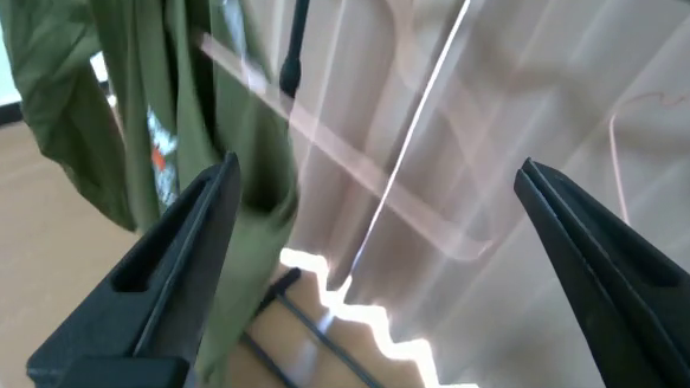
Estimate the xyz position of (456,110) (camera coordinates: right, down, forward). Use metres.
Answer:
(0.198, -0.148, 0.677)

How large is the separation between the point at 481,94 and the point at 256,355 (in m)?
0.899

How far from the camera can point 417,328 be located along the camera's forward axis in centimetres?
108.5

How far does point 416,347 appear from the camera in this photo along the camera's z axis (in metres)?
1.134

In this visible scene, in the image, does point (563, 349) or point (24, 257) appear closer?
point (563, 349)

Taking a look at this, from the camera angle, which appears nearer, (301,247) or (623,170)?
(623,170)

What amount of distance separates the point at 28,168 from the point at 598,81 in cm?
170.8

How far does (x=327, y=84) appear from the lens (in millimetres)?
819

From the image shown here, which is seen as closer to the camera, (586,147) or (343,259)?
(586,147)

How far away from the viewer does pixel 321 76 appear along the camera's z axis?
816 mm

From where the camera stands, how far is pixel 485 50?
1.900 feet

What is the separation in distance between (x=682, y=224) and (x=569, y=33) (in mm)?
310

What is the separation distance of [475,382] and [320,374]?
16.76 inches

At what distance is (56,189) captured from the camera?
1.345 metres

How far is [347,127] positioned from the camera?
2.832 feet

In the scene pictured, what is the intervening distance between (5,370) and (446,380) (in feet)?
3.989

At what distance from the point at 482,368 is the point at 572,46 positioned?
31.75 inches

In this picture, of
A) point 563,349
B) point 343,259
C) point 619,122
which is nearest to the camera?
point 619,122

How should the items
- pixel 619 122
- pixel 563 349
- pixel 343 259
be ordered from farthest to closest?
pixel 343 259 > pixel 563 349 > pixel 619 122

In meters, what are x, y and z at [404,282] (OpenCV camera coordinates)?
(0.157, 0.233, 1.017)

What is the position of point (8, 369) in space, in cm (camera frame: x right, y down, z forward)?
(-90.4, 47.3, 104.9)

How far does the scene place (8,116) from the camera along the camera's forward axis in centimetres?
140.6

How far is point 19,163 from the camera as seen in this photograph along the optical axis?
54.47 inches
